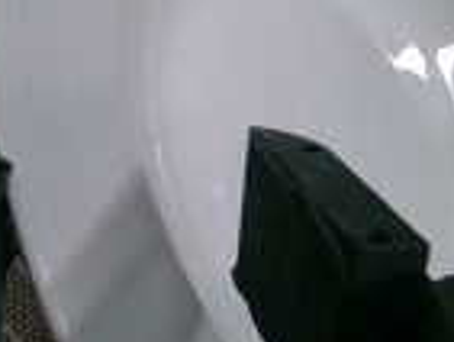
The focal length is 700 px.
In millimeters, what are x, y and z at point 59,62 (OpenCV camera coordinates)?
(-23, -15, 95)

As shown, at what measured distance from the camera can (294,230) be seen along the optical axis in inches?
3.38

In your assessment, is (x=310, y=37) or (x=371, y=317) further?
(x=310, y=37)

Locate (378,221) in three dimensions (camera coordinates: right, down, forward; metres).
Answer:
(0.015, 0.005, 0.079)

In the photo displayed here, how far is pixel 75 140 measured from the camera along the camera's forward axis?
0.094 metres

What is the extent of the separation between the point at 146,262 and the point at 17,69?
3.2cm

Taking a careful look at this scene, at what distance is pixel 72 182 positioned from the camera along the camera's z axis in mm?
93

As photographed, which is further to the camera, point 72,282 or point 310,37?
point 310,37

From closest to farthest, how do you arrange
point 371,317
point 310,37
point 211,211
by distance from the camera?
point 371,317 < point 211,211 < point 310,37

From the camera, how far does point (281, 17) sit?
0.180m

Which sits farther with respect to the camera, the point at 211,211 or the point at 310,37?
the point at 310,37

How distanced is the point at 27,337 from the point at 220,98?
73 mm

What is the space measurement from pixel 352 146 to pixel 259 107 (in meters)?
0.033

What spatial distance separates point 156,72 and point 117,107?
0.036m

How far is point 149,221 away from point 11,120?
0.025 meters

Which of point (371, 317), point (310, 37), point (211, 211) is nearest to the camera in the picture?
point (371, 317)

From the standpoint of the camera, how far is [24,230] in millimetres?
86

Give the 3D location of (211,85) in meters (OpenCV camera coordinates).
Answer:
(-0.004, -0.019, 0.156)

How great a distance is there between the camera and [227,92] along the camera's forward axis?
16.2cm

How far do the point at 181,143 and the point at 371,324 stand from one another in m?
0.072

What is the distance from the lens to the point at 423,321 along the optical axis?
0.075 metres

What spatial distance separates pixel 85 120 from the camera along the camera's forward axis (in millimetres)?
96

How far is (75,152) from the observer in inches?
3.69
